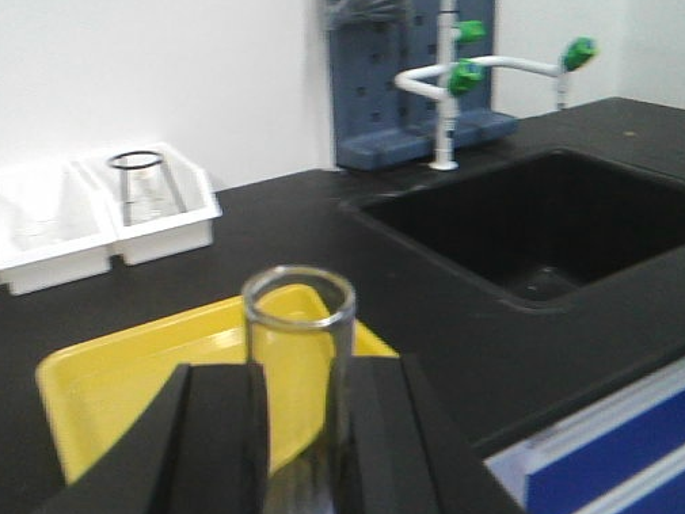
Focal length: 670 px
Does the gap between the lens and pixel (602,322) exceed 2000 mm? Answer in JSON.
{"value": false}
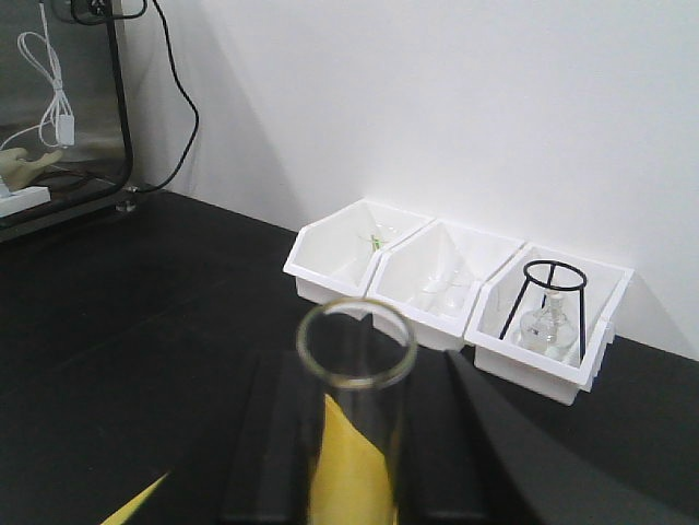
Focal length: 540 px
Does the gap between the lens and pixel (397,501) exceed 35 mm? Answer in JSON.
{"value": true}
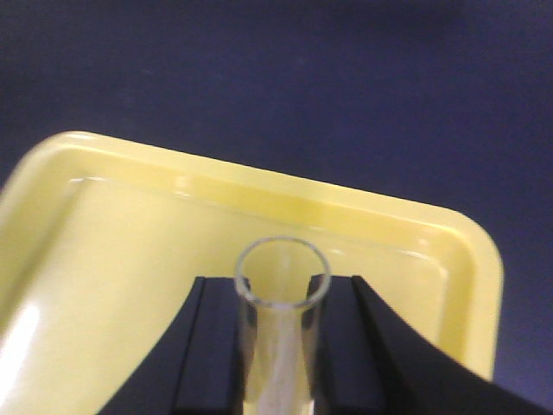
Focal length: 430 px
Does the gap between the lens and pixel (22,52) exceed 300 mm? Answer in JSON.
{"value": true}
